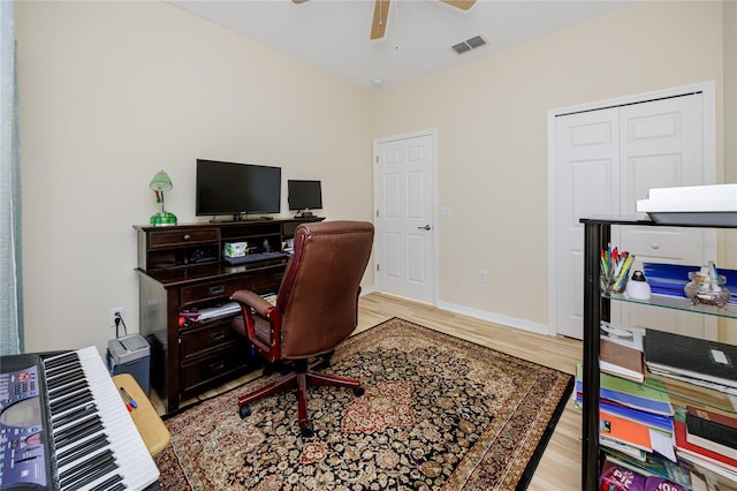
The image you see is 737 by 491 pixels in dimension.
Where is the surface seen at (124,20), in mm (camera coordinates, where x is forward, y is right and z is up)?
(2207, -1744, 1612)

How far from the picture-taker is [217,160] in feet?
8.80

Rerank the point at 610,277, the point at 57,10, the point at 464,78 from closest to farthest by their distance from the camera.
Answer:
the point at 610,277 → the point at 57,10 → the point at 464,78

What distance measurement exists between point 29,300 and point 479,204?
370 cm

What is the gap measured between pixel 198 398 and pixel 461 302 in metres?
2.70

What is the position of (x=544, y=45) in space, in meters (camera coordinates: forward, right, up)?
(2.87, 1.63, 1.86)

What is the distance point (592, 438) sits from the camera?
3.96 ft

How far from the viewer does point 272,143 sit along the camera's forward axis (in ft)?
10.4

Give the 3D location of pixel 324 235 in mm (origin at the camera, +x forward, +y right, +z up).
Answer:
(1486, -214, 47)

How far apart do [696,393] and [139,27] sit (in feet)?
12.3

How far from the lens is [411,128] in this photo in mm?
3902

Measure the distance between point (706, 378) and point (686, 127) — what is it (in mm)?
2200

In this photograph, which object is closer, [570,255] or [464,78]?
[570,255]

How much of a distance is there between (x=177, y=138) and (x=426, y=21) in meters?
2.30

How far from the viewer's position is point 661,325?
2.42 metres

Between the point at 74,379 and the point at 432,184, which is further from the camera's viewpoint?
the point at 432,184

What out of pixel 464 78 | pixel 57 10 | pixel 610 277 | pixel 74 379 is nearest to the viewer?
pixel 74 379

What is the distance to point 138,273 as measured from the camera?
2242 millimetres

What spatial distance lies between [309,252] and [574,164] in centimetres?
263

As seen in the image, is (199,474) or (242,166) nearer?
(199,474)

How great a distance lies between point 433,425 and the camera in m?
1.71

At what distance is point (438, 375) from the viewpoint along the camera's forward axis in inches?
87.3

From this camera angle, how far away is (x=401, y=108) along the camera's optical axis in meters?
4.00
